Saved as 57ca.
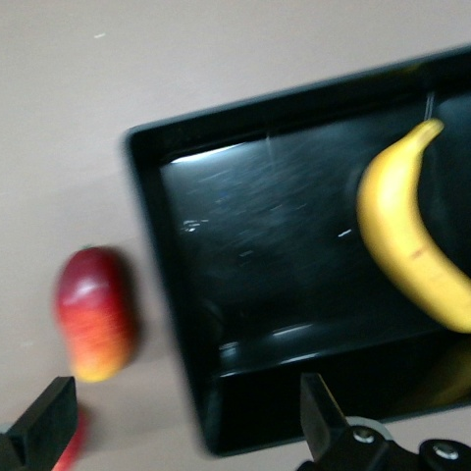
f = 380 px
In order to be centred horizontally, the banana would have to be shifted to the left.
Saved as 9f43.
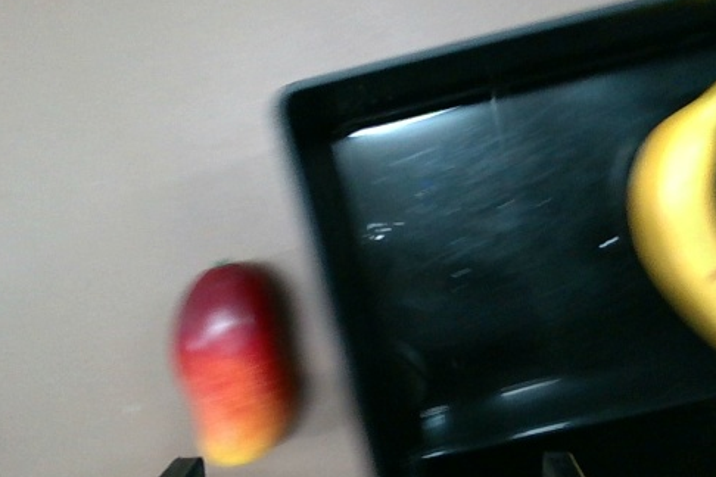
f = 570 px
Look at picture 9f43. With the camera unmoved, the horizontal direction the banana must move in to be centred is left.
